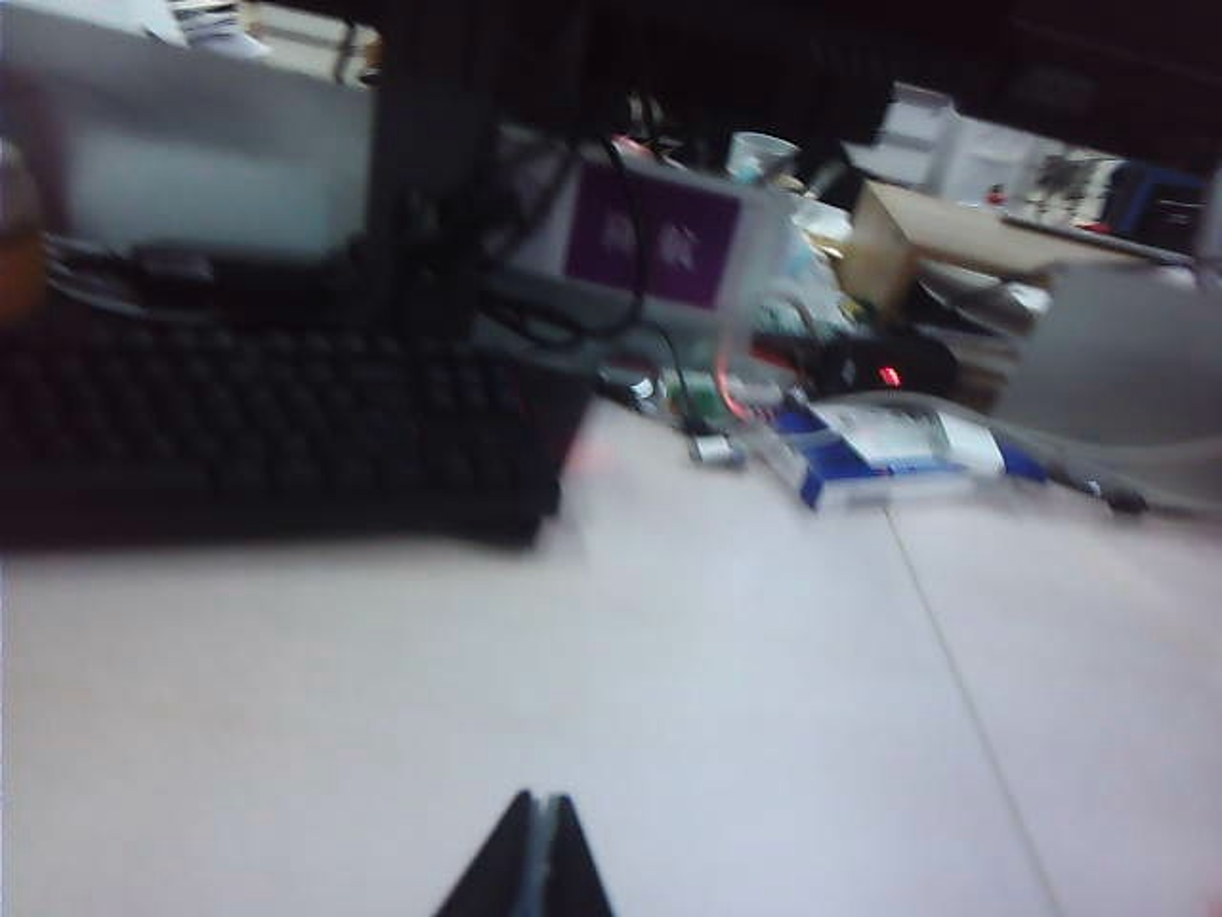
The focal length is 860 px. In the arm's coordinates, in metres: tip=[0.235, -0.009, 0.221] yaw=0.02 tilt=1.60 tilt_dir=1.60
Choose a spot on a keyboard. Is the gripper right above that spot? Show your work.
Keyboard: at (142, 430)
Going straight down, the gripper lands: below the image
Error right in the image ≈ -0.200 m
Error up in the image ≈ 0.302 m
Image right, in the arm's axes = (cos(yaw), sin(yaw)) = (cos(0.02), sin(0.02)) = (1.000, 0.020)
Image up, in the arm's axes = (-sin(yaw), cos(yaw)) = (-0.020, 1.000)
Move = error right * image right + error up * image up = -0.200 * (1.000, 0.020) + 0.302 * (-0.020, 1.000) = (-0.206, 0.298) m
Goal = tip + move = (0.235, -0.009) + (-0.206, 0.298) = (0.029, 0.289) m
Length of the move = sqrt((-0.206)^2 + 0.298^2) = 0.362 m
Lined up (within 0.02 m)? 0.362 >= 0.02, so no
